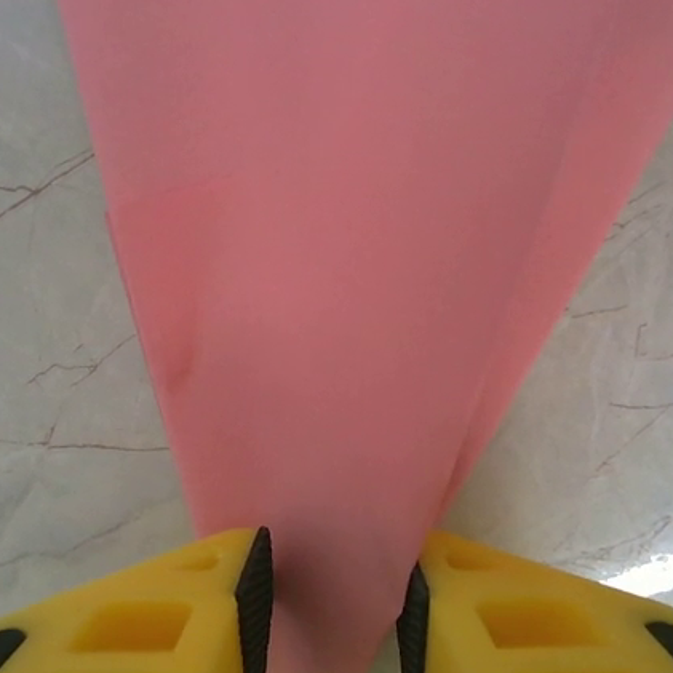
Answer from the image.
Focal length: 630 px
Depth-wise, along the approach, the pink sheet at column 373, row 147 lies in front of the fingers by 3cm.
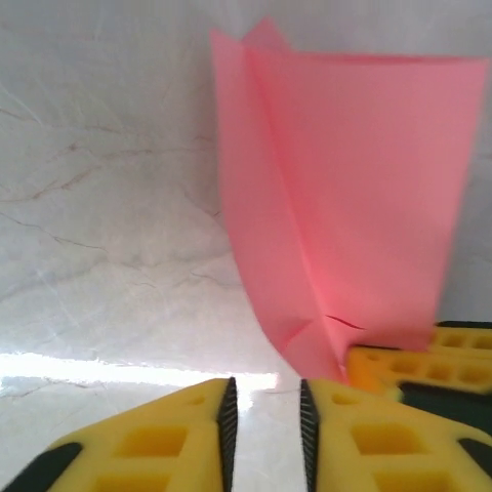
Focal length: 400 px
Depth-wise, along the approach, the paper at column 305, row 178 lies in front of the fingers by 7cm.
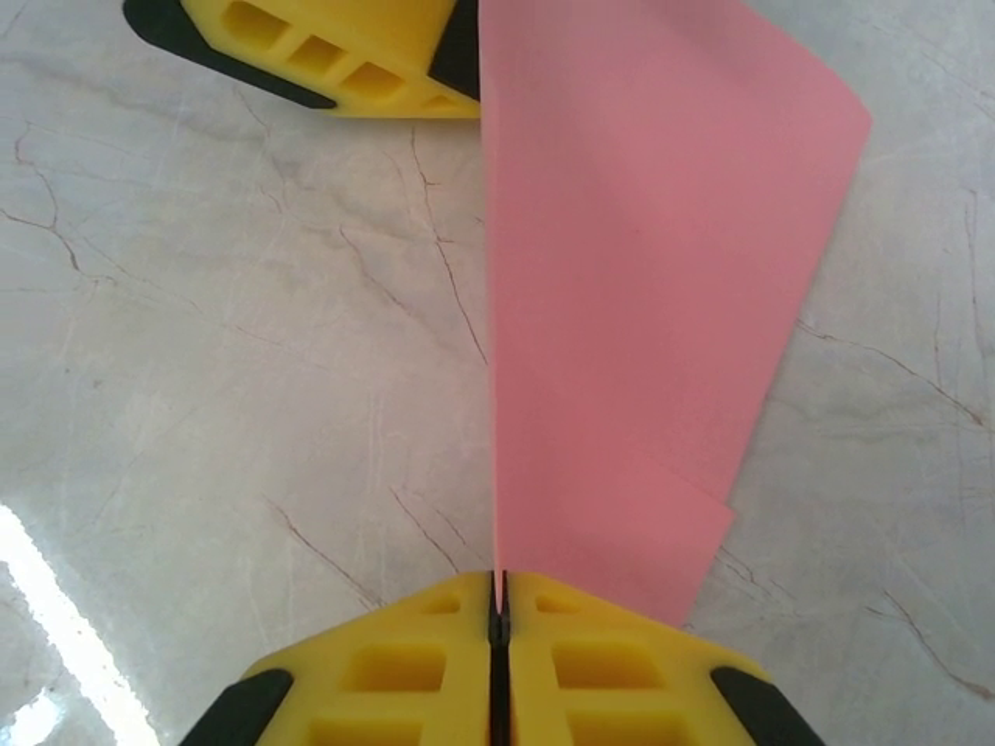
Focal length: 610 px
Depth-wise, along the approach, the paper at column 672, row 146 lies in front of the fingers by 9cm.
